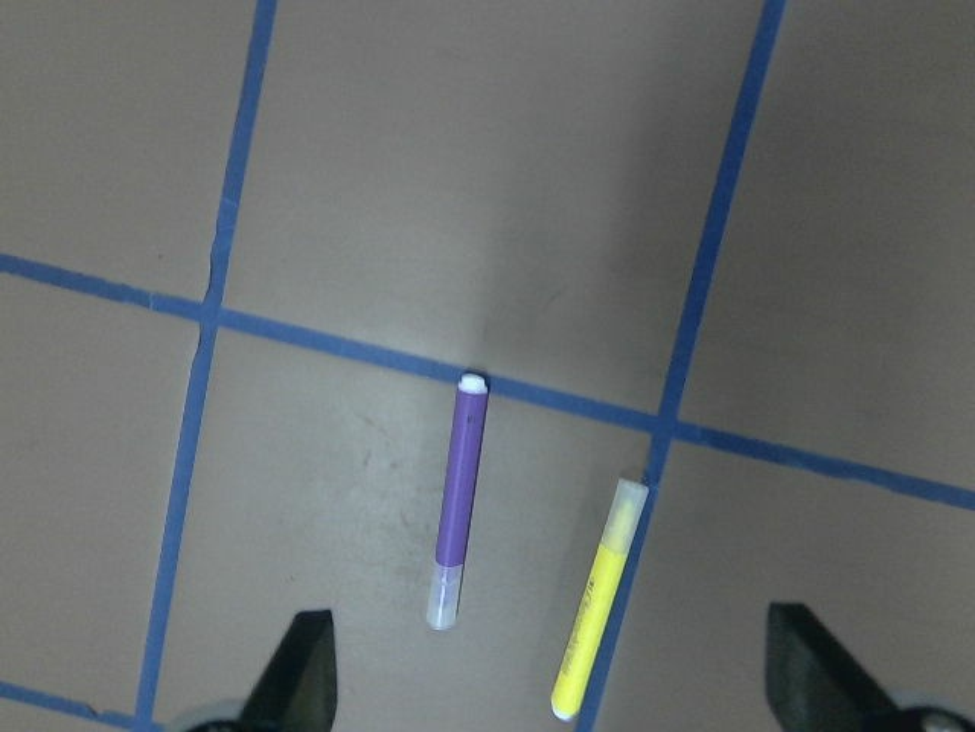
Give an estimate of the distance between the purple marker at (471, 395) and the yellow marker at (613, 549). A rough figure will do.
11 cm
